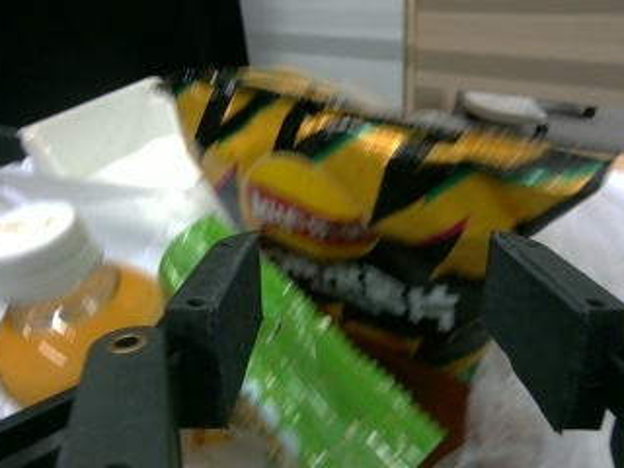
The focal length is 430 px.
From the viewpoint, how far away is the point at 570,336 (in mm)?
69

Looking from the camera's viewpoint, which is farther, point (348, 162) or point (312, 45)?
point (312, 45)

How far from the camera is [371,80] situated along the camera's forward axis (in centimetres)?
161.2

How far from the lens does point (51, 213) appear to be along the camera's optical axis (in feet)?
0.47

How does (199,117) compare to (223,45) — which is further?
(223,45)

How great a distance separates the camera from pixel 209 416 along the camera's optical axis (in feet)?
0.24

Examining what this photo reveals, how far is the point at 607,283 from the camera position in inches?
12.00

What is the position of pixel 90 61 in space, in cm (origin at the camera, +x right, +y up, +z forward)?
(-71.2, 55.8, 140.4)

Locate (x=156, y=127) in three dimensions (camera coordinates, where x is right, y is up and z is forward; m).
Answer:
(-0.215, 0.148, 0.602)

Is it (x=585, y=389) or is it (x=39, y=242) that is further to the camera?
(x=39, y=242)

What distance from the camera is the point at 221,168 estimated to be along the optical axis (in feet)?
0.63

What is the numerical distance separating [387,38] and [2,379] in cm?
158.1

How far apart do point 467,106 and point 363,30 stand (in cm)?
69.5

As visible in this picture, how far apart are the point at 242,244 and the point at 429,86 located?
162.2 cm

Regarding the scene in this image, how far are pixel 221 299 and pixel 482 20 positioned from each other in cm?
153.7

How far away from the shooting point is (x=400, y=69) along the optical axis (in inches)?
60.06

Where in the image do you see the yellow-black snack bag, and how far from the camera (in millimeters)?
(353, 205), 160 millimeters

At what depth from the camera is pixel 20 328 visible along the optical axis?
14.0 centimetres
